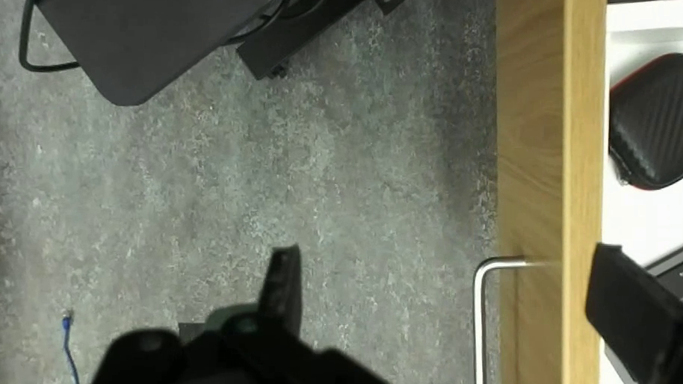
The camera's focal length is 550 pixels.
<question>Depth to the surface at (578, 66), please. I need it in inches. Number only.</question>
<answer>10.3</answer>
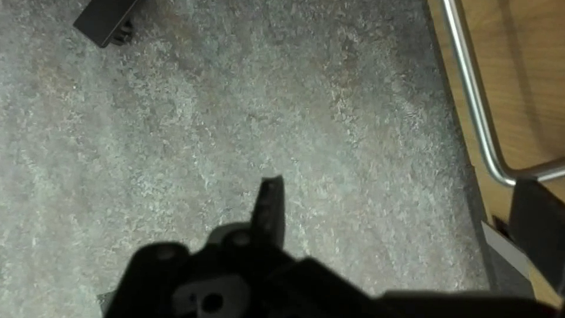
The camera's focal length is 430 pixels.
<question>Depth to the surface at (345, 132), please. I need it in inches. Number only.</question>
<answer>36.8</answer>
